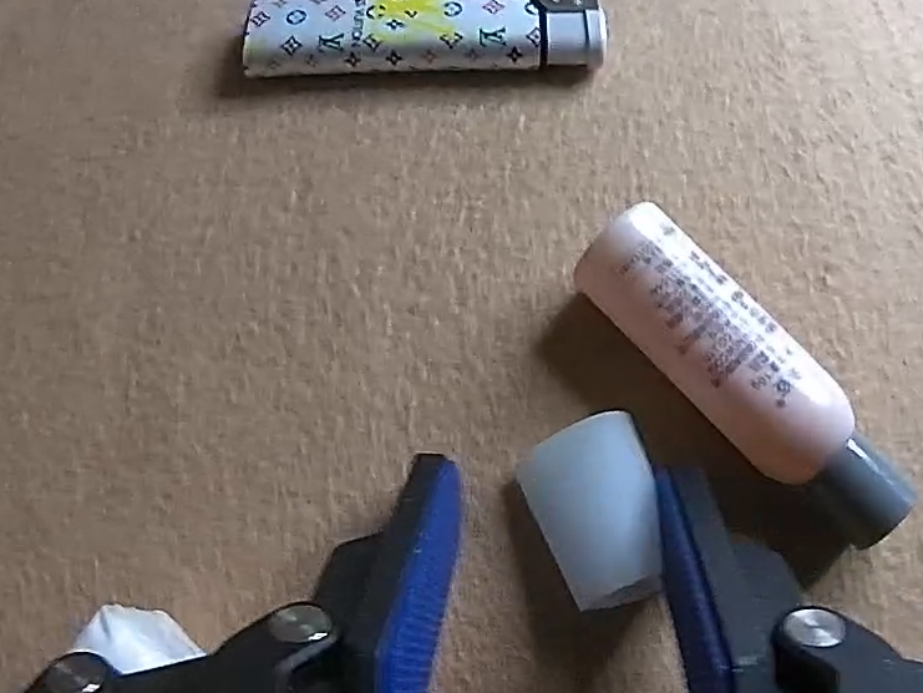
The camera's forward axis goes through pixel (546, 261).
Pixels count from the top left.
Query: Could you estimate the x, y, z coordinates of the pink bottle relative to the camera? I'd like them in centimetres, and the axes are x right, y up, z backward.
Result: [3.5, -2.0, -12.0]
Query: Estimate where the patterned lighter is relative to the camera in 3D, returning x, y, z in centimetres with axes x right, y up, z backward.
Result: [-3.0, 5.5, -15.9]
